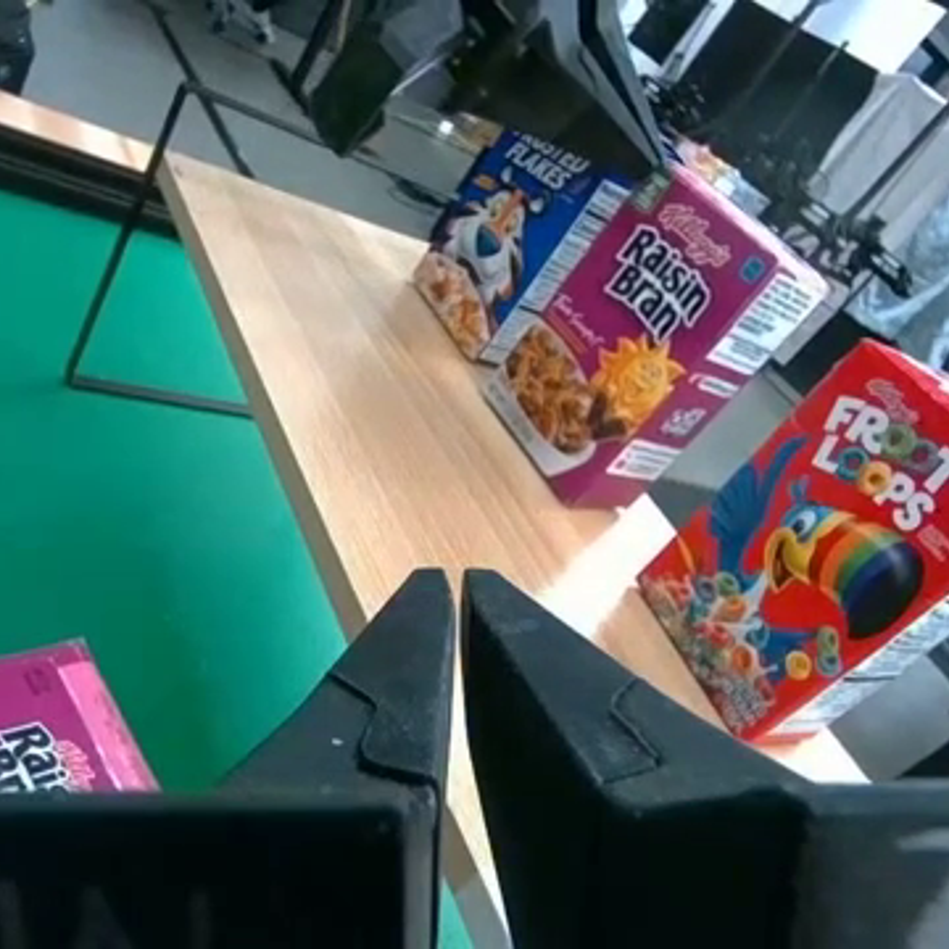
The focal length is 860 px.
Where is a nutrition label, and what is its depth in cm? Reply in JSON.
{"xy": [784, 304], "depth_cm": 30.1}
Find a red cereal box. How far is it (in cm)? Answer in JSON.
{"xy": [902, 504], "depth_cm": 25.1}
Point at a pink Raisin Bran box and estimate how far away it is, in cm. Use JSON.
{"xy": [6, 726], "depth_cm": 18.4}
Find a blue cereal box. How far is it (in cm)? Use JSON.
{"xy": [528, 214], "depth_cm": 38.4}
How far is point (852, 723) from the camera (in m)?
2.376
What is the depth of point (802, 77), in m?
3.857
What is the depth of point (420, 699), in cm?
7.1
